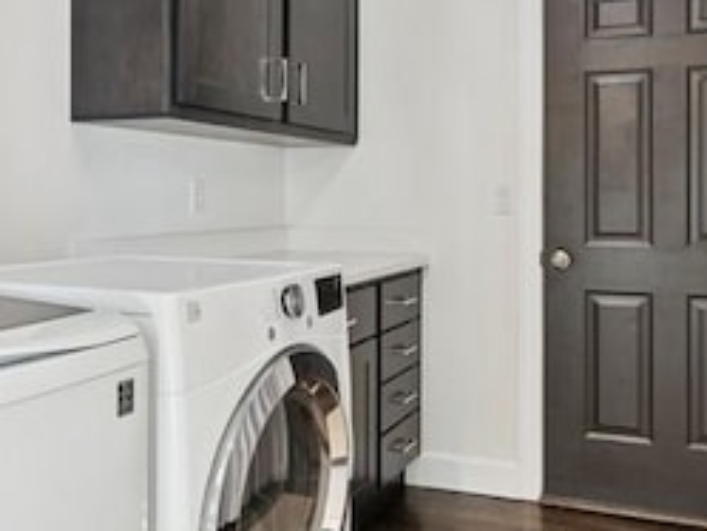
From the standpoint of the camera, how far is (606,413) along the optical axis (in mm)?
3021

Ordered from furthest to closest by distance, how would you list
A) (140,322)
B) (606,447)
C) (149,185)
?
(606,447), (149,185), (140,322)

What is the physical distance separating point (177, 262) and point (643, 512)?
6.51ft

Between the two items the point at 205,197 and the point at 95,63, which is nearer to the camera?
the point at 95,63

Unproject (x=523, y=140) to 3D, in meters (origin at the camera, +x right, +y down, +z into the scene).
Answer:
(0.64, -0.48, 3.04)

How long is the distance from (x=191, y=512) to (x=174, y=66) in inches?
46.5

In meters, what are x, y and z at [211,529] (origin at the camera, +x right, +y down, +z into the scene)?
(-0.24, 0.44, 1.45)

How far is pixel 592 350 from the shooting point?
302 centimetres

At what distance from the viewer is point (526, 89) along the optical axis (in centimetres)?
302

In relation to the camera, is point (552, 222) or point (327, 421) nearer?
point (327, 421)

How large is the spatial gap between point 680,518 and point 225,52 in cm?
221

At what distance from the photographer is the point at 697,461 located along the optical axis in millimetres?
2900

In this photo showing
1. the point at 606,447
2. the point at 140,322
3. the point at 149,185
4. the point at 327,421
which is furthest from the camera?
the point at 606,447

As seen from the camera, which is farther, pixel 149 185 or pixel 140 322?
pixel 149 185

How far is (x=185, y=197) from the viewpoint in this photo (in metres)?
2.76

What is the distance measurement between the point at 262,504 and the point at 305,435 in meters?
0.20

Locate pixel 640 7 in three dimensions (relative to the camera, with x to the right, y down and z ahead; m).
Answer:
(1.03, -0.93, 2.84)

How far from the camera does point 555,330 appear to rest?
3070 millimetres

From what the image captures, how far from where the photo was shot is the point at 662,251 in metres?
2.88

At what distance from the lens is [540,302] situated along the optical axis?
10.1 ft

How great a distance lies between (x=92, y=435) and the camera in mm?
1242

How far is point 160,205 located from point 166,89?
0.59 metres

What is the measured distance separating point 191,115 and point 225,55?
24 centimetres
